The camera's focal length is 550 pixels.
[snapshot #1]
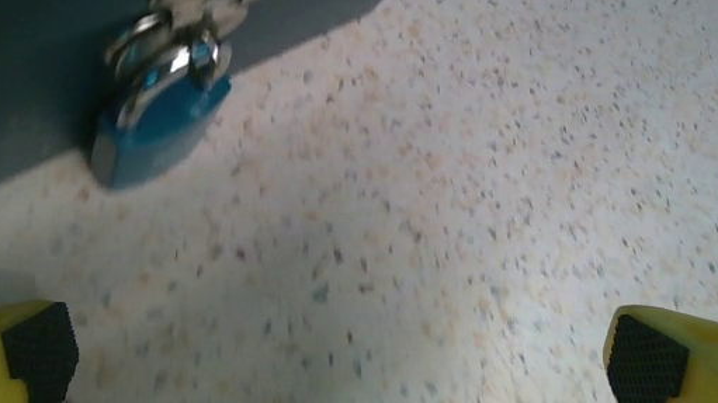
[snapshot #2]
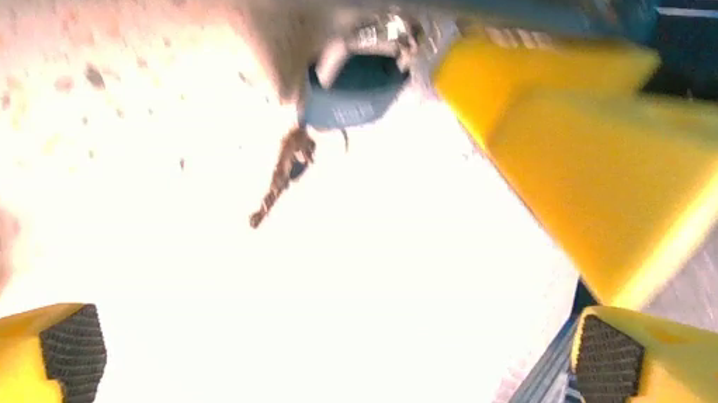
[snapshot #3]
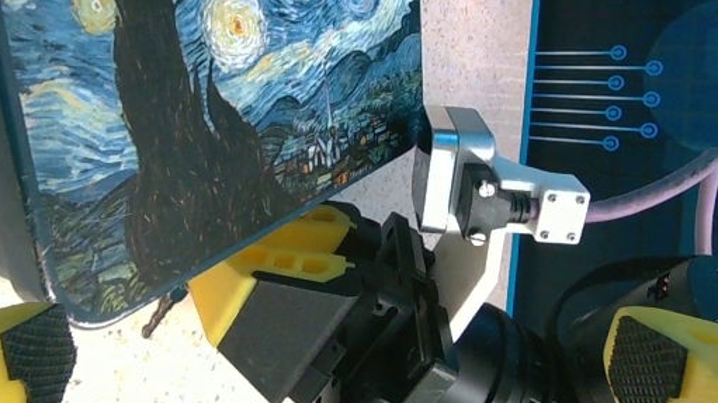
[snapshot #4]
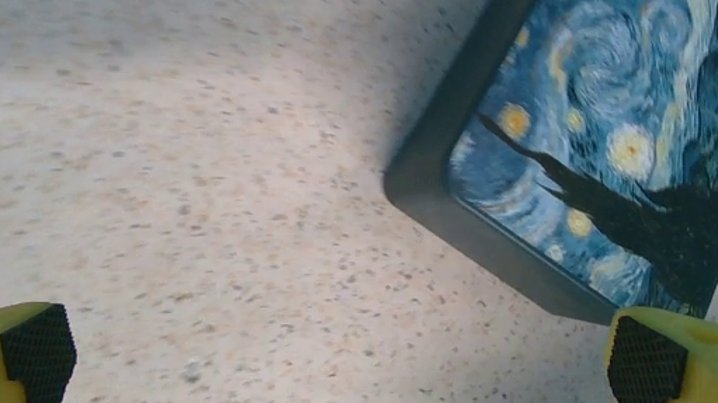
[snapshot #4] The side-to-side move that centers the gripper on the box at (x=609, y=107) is 0.11 meters right.
